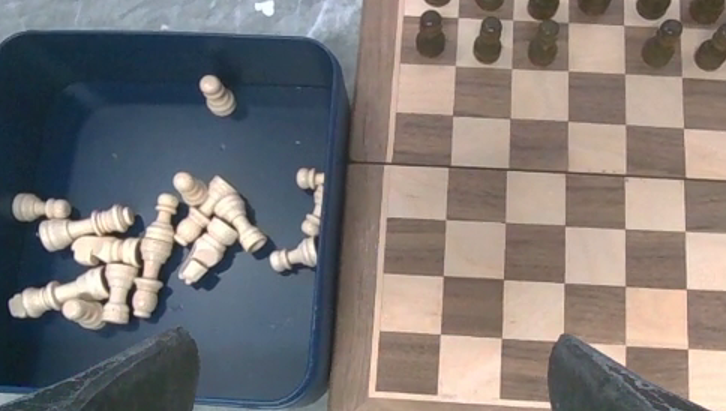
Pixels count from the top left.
1. What depth does the camera see the spot at pixel column 422, row 287 at in cm?
32.8 cm
2. I'd like to know the distance between the spot at pixel column 21, row 267 and the spot at pixel column 488, row 284. Answer in cm.
26.0 cm
3. Please compare the spot at pixel column 693, row 347 and the spot at pixel column 185, row 369 and say which is nearer to the camera.
the spot at pixel column 185, row 369
4. depth from camera for the spot at pixel column 719, row 276
Answer in cm.
31.4 cm
5. At what distance from the camera does the spot at pixel column 21, row 267 appear in cm?
37.1 cm
6. What's the distance from my viewpoint to the spot at pixel column 488, row 284 in cm?
32.5 cm
7. If you measured straight from the spot at pixel column 44, row 11 to the spot at pixel column 719, row 276 with a ruler, what would you get in cm?
42.5 cm
8. The spot at pixel column 422, row 287 and the spot at pixel column 185, row 369: distance in cm?
20.1 cm
